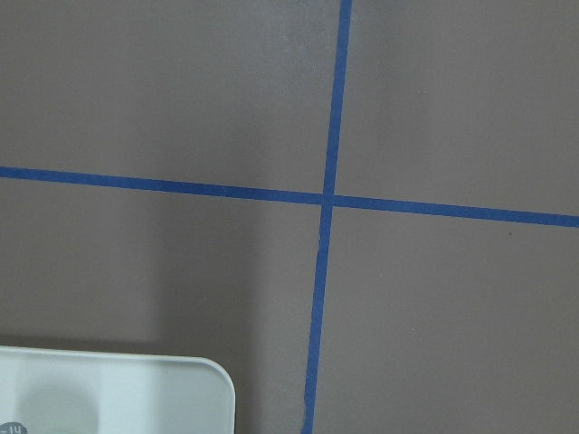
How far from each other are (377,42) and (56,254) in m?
0.35

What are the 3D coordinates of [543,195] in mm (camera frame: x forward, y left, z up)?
(372, -226, 18)

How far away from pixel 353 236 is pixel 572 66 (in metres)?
0.25

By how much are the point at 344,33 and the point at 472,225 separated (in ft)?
0.68

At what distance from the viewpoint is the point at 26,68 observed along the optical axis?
383mm

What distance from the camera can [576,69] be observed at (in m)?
0.37

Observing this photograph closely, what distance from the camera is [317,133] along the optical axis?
0.38 metres

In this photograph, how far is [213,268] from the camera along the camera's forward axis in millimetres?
378

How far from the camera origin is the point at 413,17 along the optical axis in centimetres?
37.6

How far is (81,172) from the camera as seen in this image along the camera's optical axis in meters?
0.38

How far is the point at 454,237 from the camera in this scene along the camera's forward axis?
373 mm

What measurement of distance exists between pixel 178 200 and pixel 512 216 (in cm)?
30.0

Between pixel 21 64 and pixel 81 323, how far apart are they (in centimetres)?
24.5

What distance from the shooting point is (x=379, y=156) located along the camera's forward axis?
0.38m

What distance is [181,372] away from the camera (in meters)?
0.37

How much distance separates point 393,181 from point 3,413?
0.41 meters

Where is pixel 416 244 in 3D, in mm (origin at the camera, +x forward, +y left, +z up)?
(374, -114, -26)

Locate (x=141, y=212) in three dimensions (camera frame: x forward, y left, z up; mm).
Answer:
(379, 135, 2)
